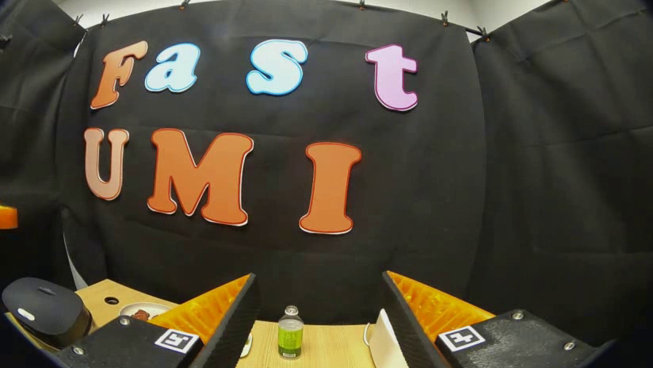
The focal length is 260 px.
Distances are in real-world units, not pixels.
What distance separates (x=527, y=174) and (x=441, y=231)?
1.257 feet

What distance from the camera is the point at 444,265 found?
2.634ft

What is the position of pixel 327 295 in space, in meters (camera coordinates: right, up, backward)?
(0.007, -0.415, -0.765)

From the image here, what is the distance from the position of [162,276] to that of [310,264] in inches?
21.14

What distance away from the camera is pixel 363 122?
2.564 feet

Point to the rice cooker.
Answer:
(44,308)

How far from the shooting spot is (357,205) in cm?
77.6

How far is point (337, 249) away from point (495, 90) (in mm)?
937

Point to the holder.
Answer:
(386,348)

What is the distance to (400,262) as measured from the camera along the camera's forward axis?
0.788 meters

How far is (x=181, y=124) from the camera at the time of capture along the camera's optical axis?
0.712 metres

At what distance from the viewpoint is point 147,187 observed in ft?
2.309

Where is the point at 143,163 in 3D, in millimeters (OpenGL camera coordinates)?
(-619, 63, -699)

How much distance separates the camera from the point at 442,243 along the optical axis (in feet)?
2.634

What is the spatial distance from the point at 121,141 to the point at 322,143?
727 millimetres

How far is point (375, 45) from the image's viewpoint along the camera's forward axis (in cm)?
80.3

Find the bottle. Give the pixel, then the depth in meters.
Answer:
[290,332], 0.501 meters
